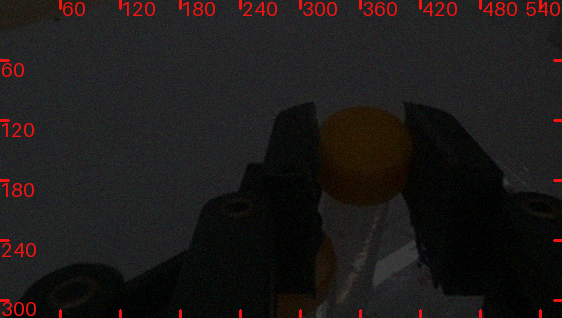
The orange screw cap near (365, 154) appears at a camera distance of 9.4 centimetres.
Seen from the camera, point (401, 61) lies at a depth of 32.3 centimetres.
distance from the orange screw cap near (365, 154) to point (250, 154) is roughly 18.1 centimetres
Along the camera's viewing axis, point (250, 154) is 27.1 centimetres out.
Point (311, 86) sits 30.6 centimetres from the camera.
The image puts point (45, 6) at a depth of 40.5 centimetres.
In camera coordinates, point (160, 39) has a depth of 34.2 centimetres.
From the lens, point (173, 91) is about 30.7 centimetres away.
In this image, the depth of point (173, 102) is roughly 30.0 centimetres.
